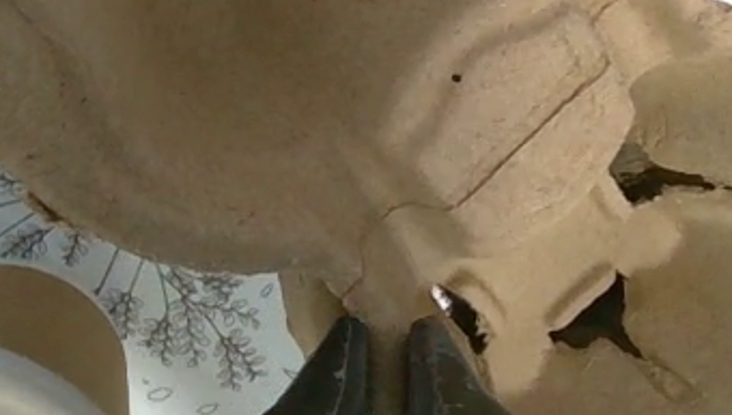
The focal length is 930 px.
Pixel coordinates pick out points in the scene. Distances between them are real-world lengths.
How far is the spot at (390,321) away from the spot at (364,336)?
0.2 inches
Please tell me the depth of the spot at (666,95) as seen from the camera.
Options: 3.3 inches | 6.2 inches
6.2 inches
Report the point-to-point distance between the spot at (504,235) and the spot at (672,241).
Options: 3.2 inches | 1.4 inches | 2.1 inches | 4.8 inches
2.1 inches
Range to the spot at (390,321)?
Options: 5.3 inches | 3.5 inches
5.3 inches
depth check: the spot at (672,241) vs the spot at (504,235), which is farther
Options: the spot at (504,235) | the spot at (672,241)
the spot at (672,241)
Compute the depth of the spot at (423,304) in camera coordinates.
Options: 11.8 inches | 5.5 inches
5.5 inches
